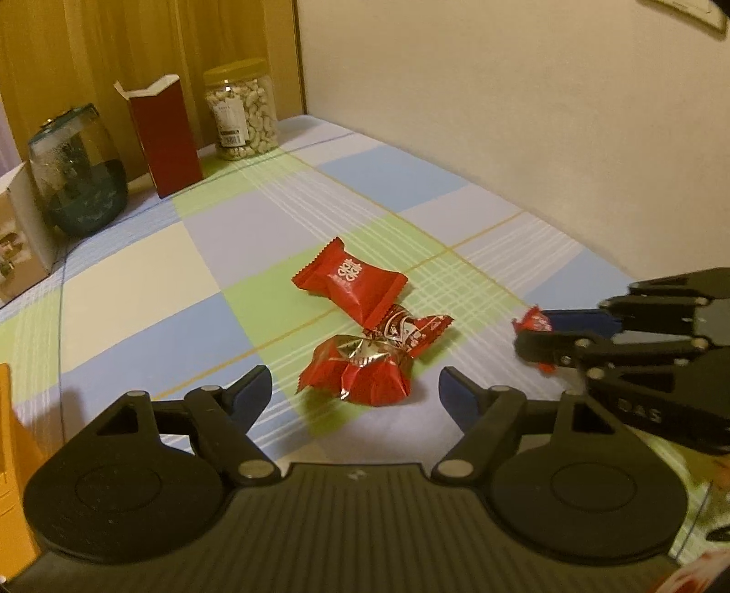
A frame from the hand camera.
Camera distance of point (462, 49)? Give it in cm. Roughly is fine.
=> I'd estimate 28 centimeters.
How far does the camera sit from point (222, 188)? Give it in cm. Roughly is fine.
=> Point (222, 188) sits about 39 centimeters away.
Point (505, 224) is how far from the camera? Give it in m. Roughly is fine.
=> Approximately 0.30 meters.
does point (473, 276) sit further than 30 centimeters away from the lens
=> no
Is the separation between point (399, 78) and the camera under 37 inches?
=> yes
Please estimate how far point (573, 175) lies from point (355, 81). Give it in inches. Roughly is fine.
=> Around 13 inches, point to point.
